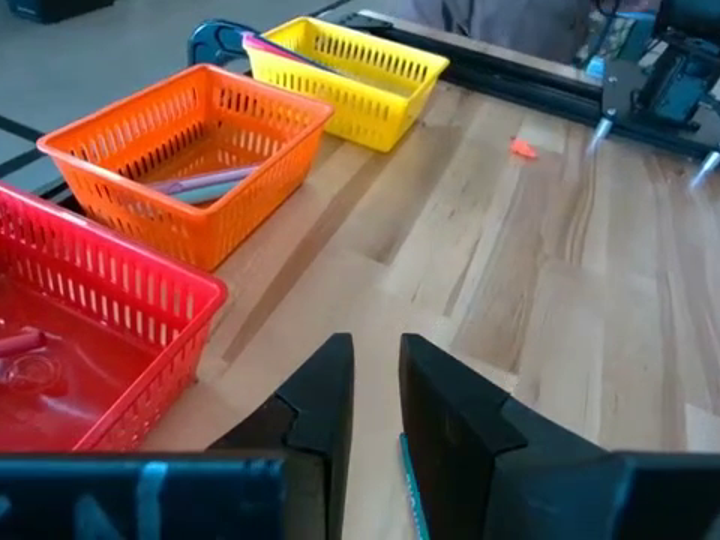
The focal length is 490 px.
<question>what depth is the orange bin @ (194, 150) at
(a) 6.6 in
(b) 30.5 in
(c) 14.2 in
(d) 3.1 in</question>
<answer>c</answer>
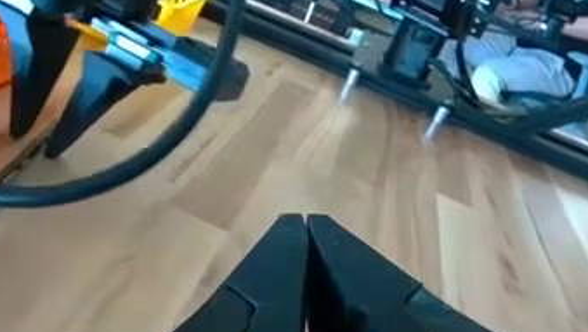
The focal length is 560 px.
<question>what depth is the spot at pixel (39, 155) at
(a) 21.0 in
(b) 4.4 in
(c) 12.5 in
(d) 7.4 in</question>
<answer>c</answer>
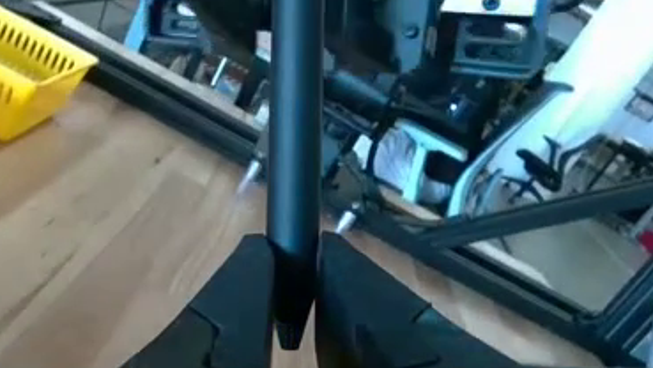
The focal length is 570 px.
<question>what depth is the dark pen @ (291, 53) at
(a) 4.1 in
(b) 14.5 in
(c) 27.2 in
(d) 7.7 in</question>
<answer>a</answer>
